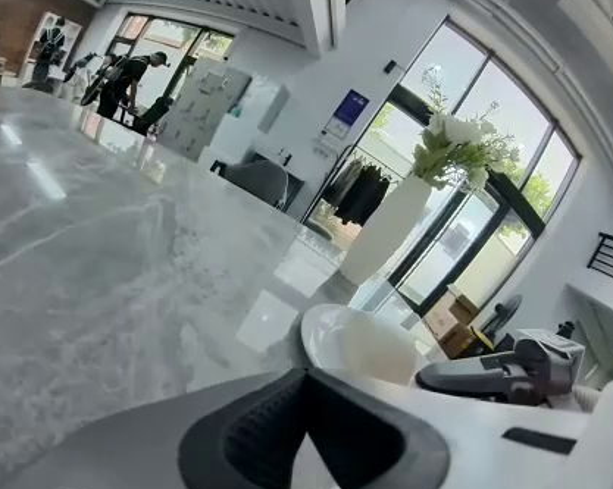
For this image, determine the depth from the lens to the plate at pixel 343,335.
It's about 216 mm away.
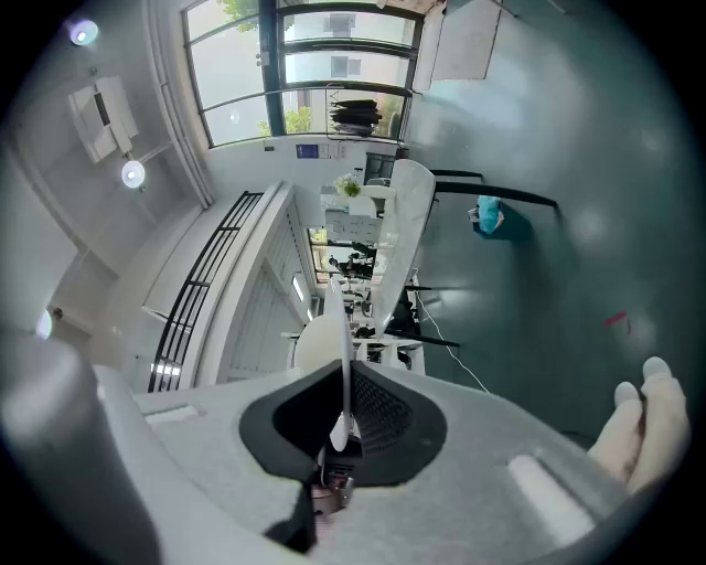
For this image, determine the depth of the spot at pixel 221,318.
It's about 1804 mm away.
